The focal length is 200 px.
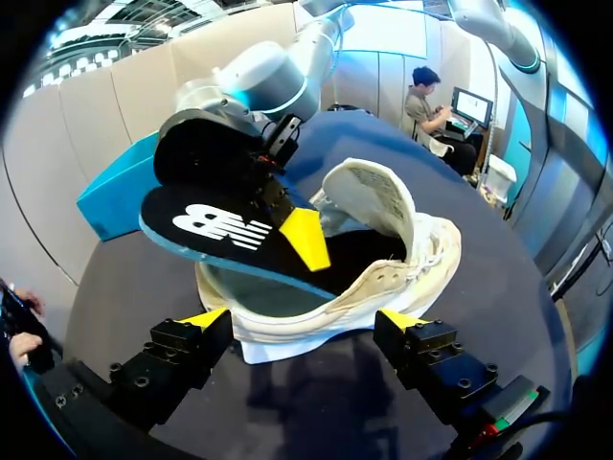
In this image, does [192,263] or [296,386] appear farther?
[192,263]

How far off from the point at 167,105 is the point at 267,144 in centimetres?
265.3

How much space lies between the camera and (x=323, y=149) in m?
0.495

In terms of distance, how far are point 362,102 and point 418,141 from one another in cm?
70.7

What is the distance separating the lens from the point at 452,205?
1.017 ft

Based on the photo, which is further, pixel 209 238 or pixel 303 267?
pixel 303 267

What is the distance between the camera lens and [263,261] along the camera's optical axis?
103 mm

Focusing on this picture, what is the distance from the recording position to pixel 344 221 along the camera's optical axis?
0.171 metres

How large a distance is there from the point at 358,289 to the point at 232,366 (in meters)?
0.156

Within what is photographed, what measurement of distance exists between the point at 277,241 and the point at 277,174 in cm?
5.9

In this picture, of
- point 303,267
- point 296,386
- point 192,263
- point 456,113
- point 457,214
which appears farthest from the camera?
point 456,113

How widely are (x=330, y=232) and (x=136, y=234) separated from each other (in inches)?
16.70

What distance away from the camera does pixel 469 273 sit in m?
0.211

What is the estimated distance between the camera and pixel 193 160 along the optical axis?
129 mm

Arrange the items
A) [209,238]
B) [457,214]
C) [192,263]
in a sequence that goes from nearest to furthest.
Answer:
[209,238], [192,263], [457,214]

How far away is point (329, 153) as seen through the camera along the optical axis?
47.6 centimetres

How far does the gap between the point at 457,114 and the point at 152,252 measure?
292.7 cm

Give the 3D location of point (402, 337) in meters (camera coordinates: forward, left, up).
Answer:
(0.070, -0.041, -0.043)

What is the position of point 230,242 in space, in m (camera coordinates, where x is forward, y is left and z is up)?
(0.099, 0.038, -0.004)

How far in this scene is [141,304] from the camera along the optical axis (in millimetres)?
218

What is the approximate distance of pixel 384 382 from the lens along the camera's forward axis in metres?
0.145

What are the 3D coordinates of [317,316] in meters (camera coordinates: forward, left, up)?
(0.122, -0.008, -0.052)

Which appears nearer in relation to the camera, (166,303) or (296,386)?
(296,386)
